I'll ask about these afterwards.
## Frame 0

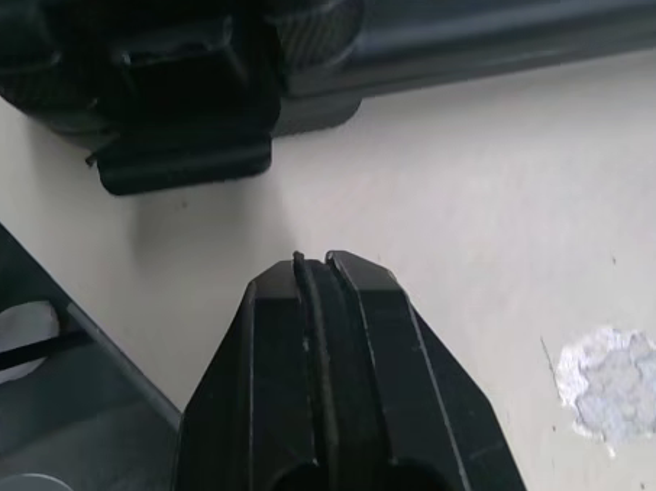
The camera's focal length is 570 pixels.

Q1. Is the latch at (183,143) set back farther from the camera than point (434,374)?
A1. yes

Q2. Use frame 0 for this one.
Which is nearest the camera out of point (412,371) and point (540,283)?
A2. Point (412,371), I think.

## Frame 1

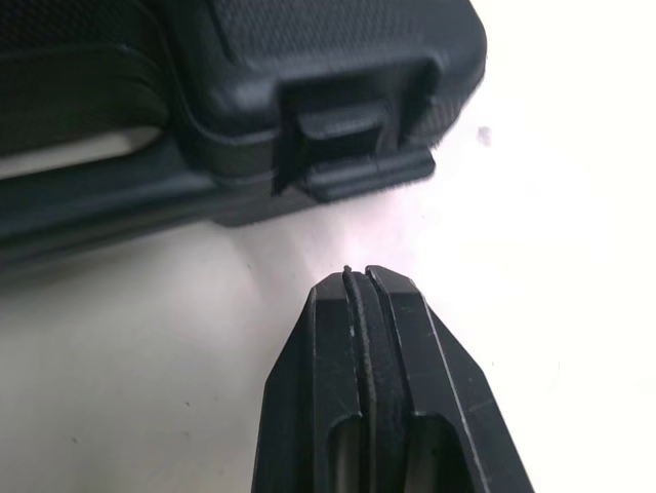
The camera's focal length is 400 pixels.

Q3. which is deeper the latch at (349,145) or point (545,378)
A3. Point (545,378), it's more distant.

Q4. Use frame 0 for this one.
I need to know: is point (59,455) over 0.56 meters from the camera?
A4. no

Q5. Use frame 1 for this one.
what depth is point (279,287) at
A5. Approximately 0.117 meters.

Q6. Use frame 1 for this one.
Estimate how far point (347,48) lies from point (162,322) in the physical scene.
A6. approx 0.081 meters

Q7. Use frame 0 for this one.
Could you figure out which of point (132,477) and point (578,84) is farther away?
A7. Point (132,477) is further away.

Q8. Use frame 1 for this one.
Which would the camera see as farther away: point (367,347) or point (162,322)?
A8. Point (162,322) is further away.

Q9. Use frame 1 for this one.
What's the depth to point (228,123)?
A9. 0.065 meters or so.

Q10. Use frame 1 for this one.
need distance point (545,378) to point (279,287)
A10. It's about 0.088 meters.

